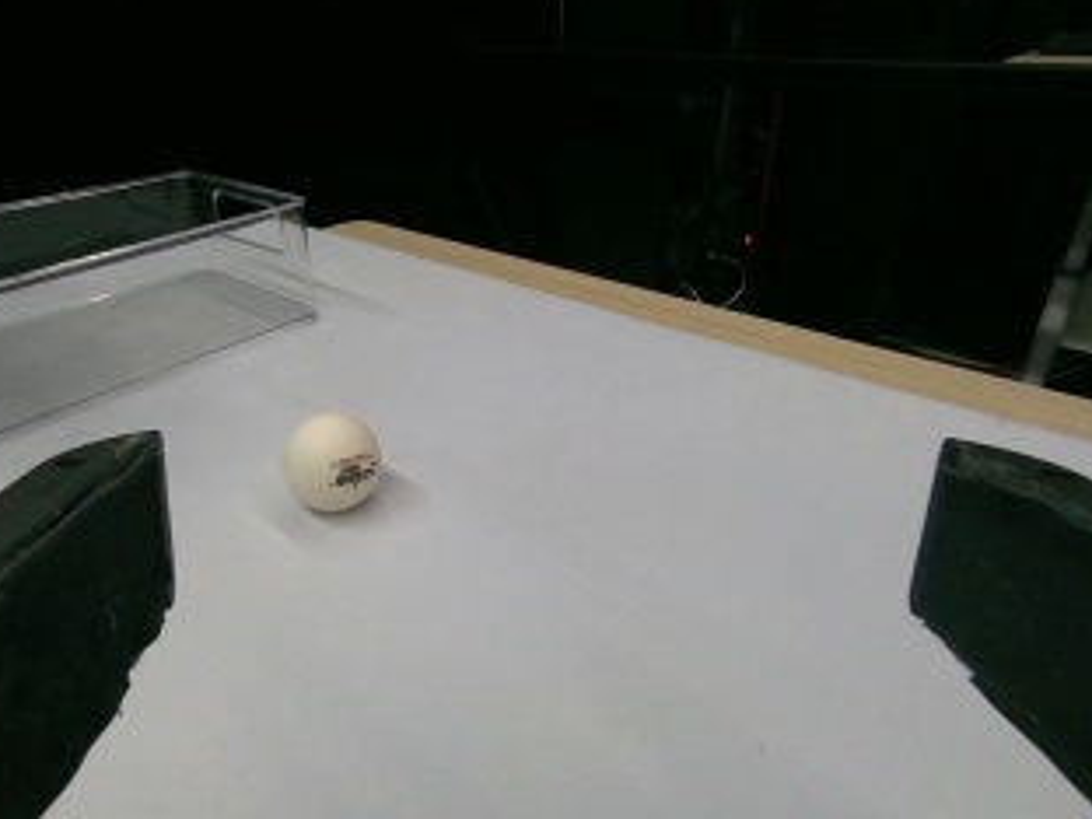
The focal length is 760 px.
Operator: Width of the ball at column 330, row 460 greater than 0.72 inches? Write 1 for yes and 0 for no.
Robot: 1
